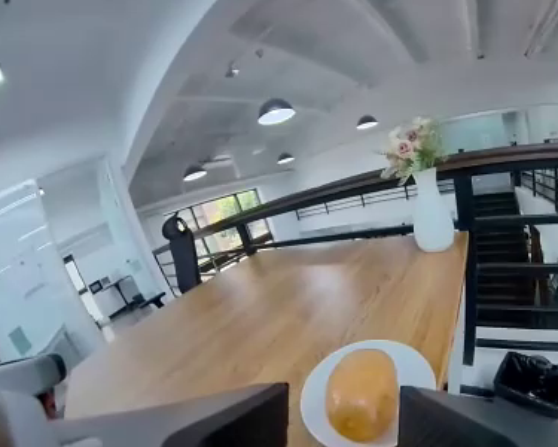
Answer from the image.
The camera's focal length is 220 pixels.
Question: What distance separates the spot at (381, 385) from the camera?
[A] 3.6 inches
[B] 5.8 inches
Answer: B

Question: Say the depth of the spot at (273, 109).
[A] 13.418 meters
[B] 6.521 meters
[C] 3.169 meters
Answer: C

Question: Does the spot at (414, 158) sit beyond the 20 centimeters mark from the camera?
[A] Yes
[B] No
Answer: A

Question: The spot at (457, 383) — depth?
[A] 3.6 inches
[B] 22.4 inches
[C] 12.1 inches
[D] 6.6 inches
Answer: B

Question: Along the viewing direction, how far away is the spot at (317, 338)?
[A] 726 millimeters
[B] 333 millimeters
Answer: B

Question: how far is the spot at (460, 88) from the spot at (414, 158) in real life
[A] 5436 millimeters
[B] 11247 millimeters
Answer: A

